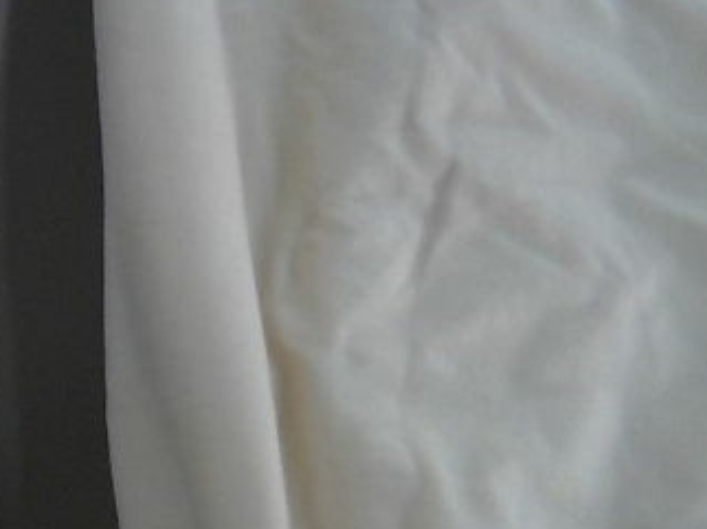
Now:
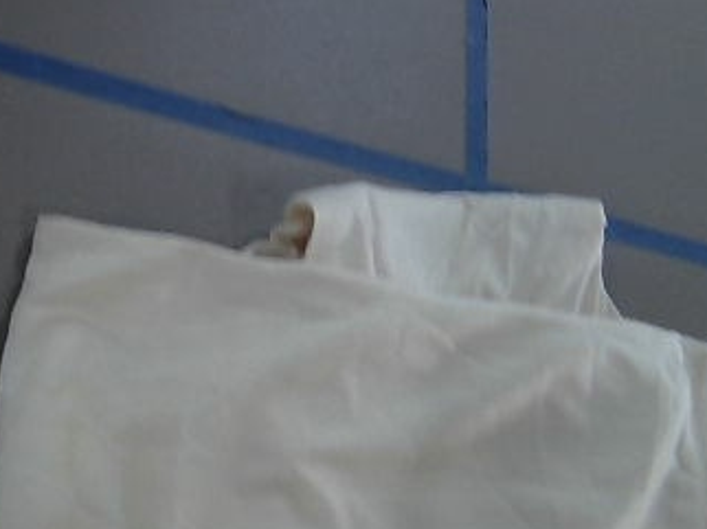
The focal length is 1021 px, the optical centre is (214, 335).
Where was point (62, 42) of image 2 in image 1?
out of view
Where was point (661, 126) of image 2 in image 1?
out of view
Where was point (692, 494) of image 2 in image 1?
out of view
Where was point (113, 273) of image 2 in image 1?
out of view
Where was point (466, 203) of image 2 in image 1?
out of view
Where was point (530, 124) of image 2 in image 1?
out of view
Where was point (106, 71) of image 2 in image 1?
out of view
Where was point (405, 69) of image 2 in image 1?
out of view
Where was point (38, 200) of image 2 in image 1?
out of view
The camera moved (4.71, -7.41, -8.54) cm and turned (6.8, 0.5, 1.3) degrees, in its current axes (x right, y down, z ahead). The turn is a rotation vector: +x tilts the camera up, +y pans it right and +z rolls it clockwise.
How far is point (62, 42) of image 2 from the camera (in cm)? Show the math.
Match in image 1: out of view, so can't triangulate
Estimated depth ~ 33.7 cm
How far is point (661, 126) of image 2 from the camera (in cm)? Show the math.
Match in image 1: out of view, so can't triangulate
Estimated depth ~ 42.6 cm
